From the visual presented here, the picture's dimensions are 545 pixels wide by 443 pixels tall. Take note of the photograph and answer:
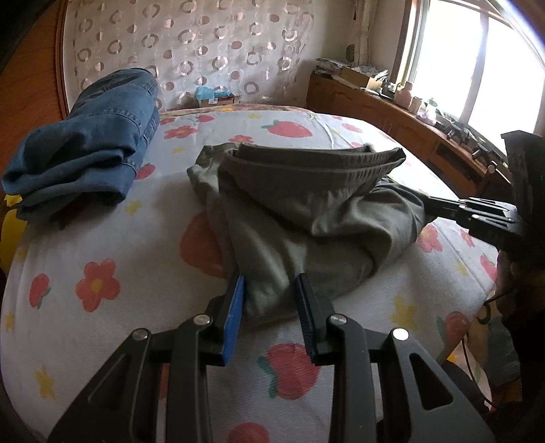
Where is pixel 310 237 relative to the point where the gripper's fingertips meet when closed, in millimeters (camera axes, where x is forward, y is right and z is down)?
(5, 26, -29)

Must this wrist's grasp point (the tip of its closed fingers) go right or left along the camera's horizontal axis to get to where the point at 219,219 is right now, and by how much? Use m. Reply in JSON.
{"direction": "left", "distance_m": 0.036}

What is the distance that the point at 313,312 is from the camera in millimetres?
82

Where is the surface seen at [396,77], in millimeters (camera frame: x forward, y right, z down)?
(1294, 1142, -1370)

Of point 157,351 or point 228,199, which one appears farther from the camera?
point 228,199

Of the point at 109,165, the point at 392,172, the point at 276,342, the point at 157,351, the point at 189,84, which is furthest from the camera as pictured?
the point at 189,84

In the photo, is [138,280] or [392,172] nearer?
[138,280]

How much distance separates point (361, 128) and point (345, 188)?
0.37 m

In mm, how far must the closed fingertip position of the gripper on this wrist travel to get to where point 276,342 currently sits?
39

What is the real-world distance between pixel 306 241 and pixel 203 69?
203.2 centimetres

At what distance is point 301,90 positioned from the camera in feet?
6.15

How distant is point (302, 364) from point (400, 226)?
122mm

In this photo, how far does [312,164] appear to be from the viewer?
131 millimetres

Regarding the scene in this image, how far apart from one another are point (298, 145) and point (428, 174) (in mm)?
262

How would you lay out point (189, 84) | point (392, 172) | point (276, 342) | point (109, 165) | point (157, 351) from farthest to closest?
point (189, 84), point (392, 172), point (109, 165), point (276, 342), point (157, 351)

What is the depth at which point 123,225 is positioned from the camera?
151mm

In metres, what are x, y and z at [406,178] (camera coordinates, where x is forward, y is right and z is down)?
(0.273, 0.211, -0.077)

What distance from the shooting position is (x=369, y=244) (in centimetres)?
13.5

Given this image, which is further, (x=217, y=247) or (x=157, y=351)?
(x=217, y=247)

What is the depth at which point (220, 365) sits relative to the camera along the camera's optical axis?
65 mm

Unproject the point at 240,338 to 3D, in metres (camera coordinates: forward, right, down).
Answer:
(0.107, -0.017, 0.063)

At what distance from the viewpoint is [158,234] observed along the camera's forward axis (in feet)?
0.50

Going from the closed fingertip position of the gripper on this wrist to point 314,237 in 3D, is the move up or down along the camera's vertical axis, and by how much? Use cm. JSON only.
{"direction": "up", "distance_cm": 2.8}

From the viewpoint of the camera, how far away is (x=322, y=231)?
0.432 ft

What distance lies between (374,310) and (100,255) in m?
0.21

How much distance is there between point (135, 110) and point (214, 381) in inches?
9.51

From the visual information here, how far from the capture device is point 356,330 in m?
0.07
